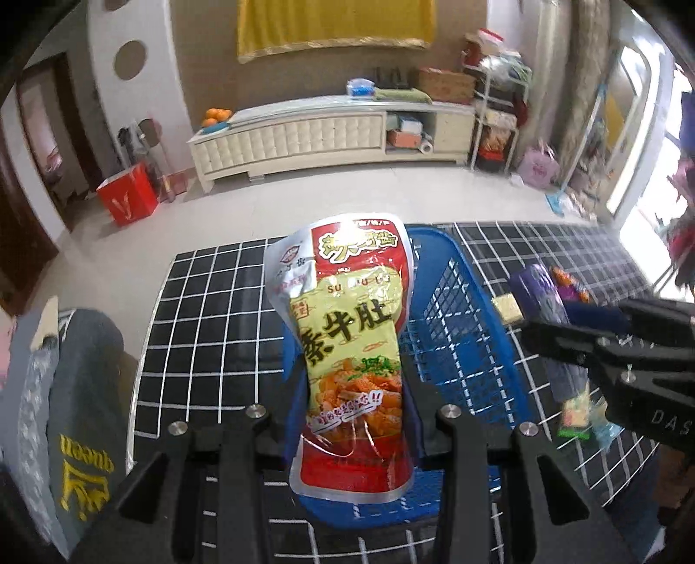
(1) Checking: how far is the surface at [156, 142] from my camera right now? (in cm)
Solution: 126 cm or so.
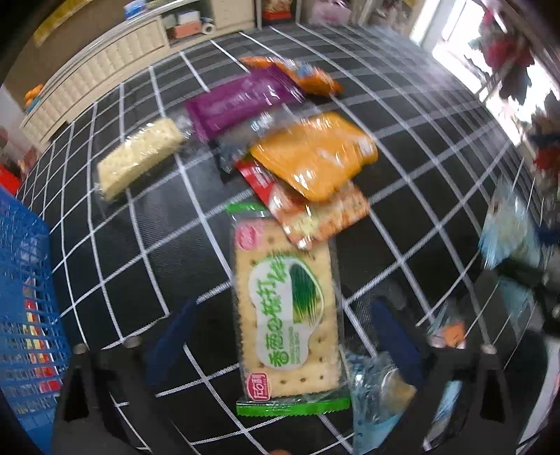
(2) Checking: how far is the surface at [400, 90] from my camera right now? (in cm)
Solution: 18 cm or so.
